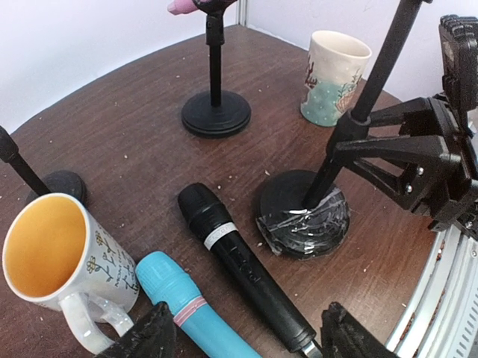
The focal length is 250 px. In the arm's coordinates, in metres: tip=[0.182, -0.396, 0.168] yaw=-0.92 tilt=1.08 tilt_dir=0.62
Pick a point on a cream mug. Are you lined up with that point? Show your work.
Cream mug: pixel (65, 266)
Where the gripper would land if lowered vertically: (238, 335)
Gap right in the picture ≈ -0.177 m
Gap up in the picture ≈ 0.042 m
Picture right, in the arm's axes = (cos(yaw), sin(yaw)) = (cos(-0.92), sin(-0.92)) = (0.606, -0.796)
Picture up, in the arm's axes = (-sin(yaw), cos(yaw)) = (0.796, 0.606)
Move = gap right × picture right + gap up × picture up = -0.177 × (0.606, -0.796) + 0.042 × (0.796, 0.606) = (-0.074, 0.166) m
Target = tip + move = (0.182, -0.396) + (-0.074, 0.166) = (0.108, -0.230) m
Distance to move = √((-0.074)² + 0.166²) = 0.182 m
Lined up (within 0.02 m)? 0.182 ≥ 0.02, so no
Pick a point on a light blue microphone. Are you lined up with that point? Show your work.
Light blue microphone: pixel (163, 280)
Where the gripper would land if lowered vertically: (238, 335)
Gap right in the picture ≈ -0.069 m
Gap up in the picture ≈ 0.044 m
Picture right, in the arm's axes = (cos(yaw), sin(yaw)) = (cos(-0.92), sin(-0.92)) = (0.606, -0.796)
Picture up, in the arm's axes = (-sin(yaw), cos(yaw)) = (0.796, 0.606)
Move = gap right × picture right + gap up × picture up = -0.069 × (0.606, -0.796) + 0.044 × (0.796, 0.606) = (-0.007, 0.082) m
Target = tip + move = (0.182, -0.396) + (-0.007, 0.082) = (0.175, -0.314) m
Distance to move = √((-0.007)² + 0.082²) = 0.082 m
Lined up (within 0.02 m)? 0.082 ≥ 0.02, so no
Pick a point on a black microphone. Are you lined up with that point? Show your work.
Black microphone: pixel (206, 215)
Where the gripper would land if lowered vertically: (238, 335)
Gap right in the picture ≈ -0.035 m
Gap up in the picture ≈ 0.112 m
Picture right, in the arm's axes = (cos(yaw), sin(yaw)) = (cos(-0.92), sin(-0.92)) = (0.606, -0.796)
Picture up, in the arm's axes = (-sin(yaw), cos(yaw)) = (0.796, 0.606)
Move = gap right × picture right + gap up × picture up = -0.035 × (0.606, -0.796) + 0.112 × (0.796, 0.606) = (0.068, 0.096) m
Target = tip + move = (0.182, -0.396) + (0.068, 0.096) = (0.250, -0.300) m
Distance to move = √(0.068² + 0.096²) = 0.118 m
Lined up (within 0.02 m)? 0.118 ≥ 0.02, so no
